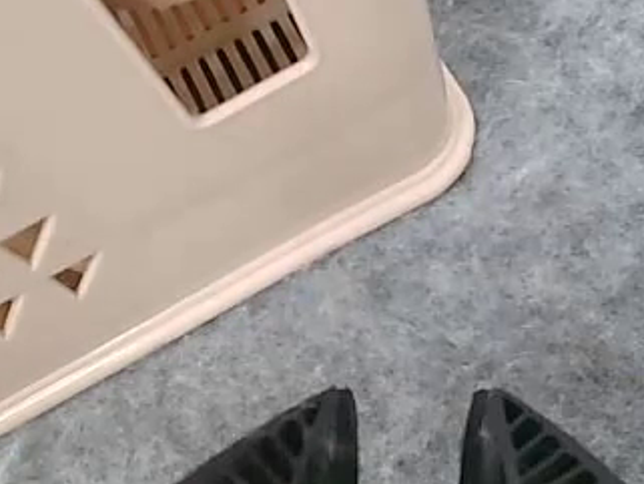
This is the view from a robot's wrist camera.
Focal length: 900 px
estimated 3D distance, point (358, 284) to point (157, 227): 4.4cm.
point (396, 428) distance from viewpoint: 17.6cm.
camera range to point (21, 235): 15.6cm.
